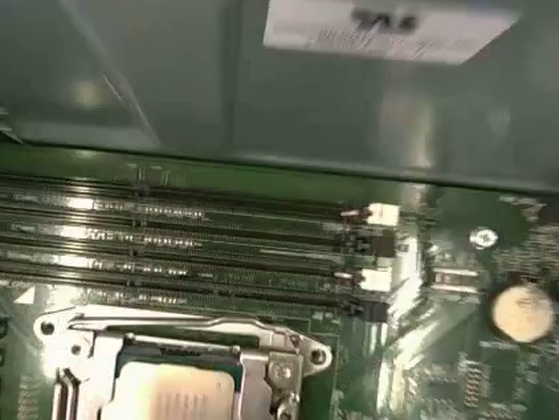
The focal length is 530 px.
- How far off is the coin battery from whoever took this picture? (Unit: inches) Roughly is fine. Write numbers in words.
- seven inches
